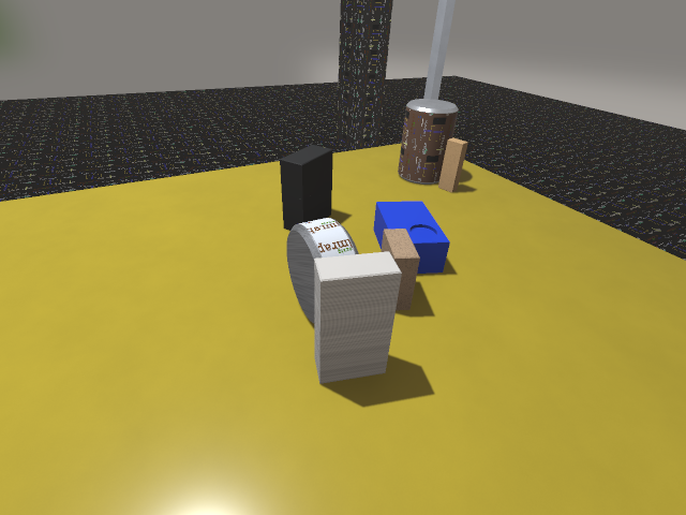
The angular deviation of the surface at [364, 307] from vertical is 0°.
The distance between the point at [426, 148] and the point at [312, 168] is 21.1 centimeters.
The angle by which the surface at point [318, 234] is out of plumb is 81°.
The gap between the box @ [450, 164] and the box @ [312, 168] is 18.8 centimeters.
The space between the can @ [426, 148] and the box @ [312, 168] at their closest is 16.4 centimeters.
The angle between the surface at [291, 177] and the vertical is 0°.
